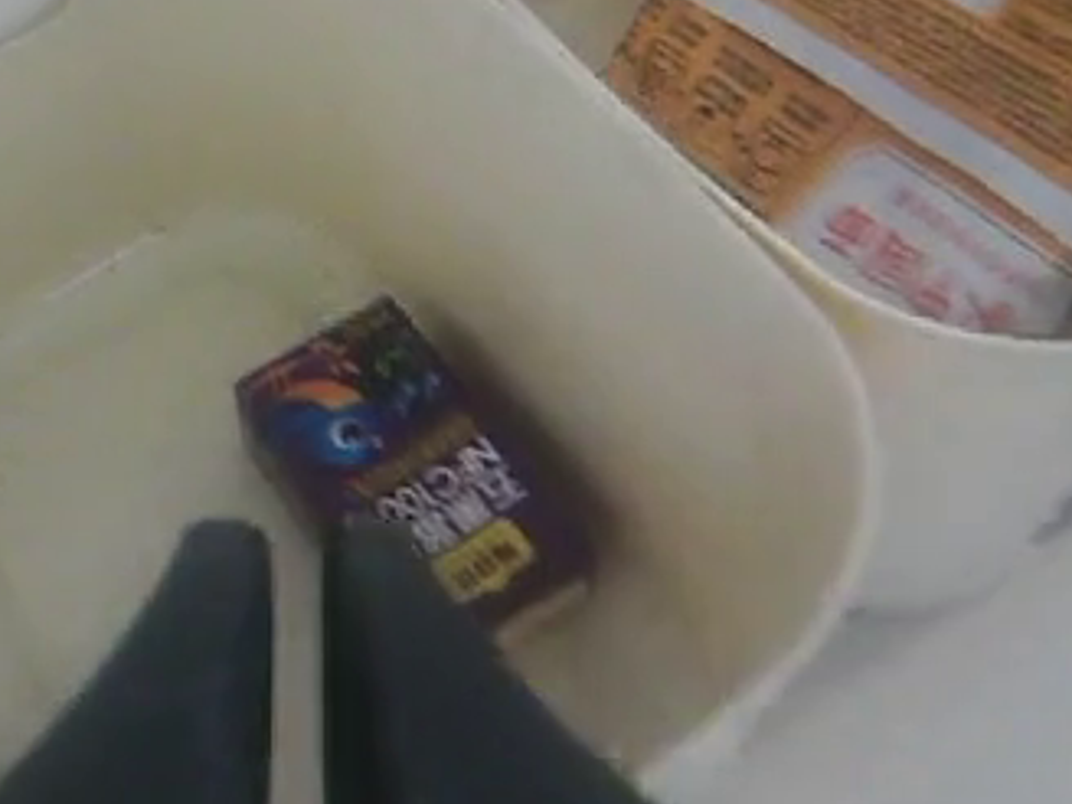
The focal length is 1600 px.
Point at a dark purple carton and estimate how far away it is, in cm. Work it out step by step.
Location: (361, 419)
Opposite edges: (293, 350), (547, 613)
Size in pixels = √((547 - 293)² + (613 - 350)²) = 366 px
Real size ≈ 8.9 cm
Depth = focal length · real size / size in pixels = 1600 · 8.9 / 366 = 38.9 cm
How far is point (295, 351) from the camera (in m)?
0.399
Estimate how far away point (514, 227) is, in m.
0.359
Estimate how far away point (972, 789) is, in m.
0.357
